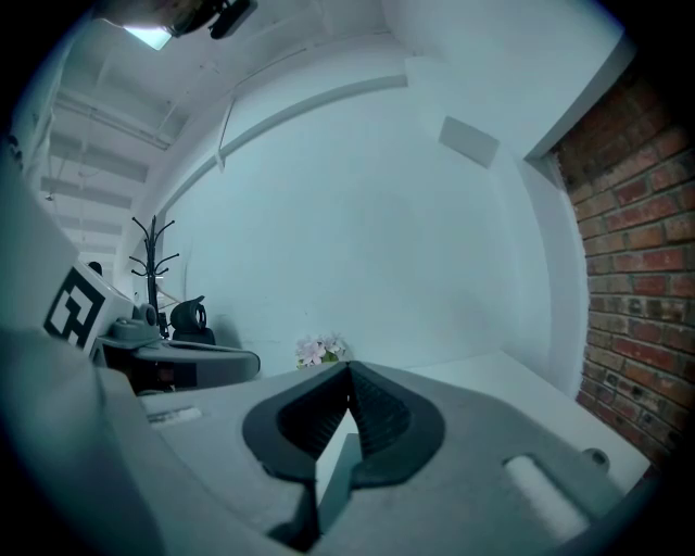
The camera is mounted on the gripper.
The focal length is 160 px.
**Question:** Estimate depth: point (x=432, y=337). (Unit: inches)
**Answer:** 21.4

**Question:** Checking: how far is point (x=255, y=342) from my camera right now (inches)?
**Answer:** 29.1

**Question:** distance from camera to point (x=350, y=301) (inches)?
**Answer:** 24.7

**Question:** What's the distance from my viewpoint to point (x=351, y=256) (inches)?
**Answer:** 24.9

